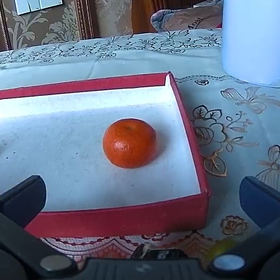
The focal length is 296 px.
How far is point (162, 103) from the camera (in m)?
0.327
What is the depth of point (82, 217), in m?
0.161
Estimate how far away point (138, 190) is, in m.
0.214
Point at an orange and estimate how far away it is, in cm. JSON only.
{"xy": [129, 142], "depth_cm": 22.4}
